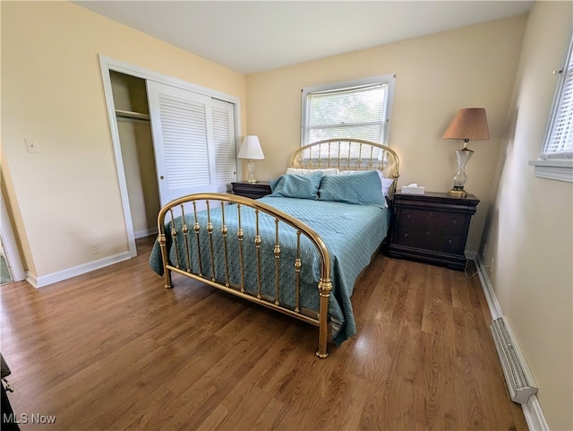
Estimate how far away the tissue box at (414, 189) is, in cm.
261.3
